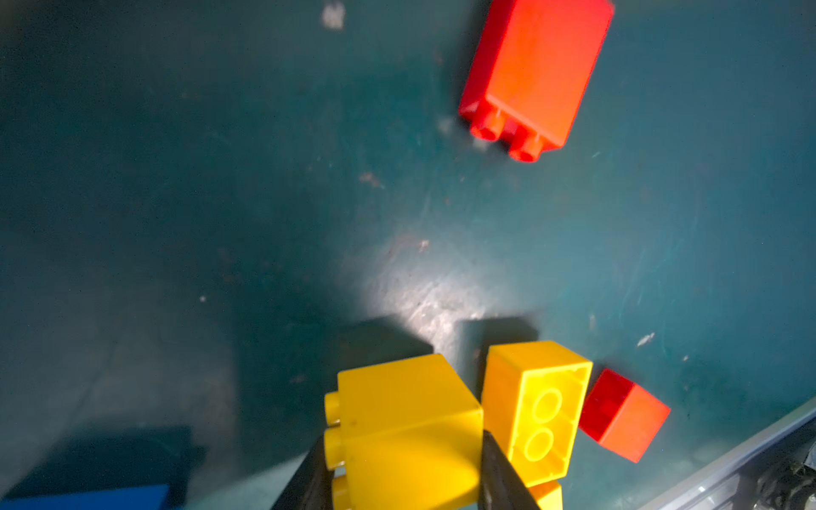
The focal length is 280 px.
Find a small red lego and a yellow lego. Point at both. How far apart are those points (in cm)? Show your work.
Small red lego: at (624, 415), depth ≈ 13.7 cm
Yellow lego: at (403, 411), depth ≈ 7.8 cm
Difference across the image ≈ 11.1 cm
Depth difference = 13.7 - 7.8 = 5.9 cm
Distance = sqrt(difference across the image^2 + depth difference^2) = sqrt(11.1^2 + 5.9^2) = 12.6 cm
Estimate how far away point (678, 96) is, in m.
0.12
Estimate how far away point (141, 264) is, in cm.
7.5
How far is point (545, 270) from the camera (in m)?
0.12
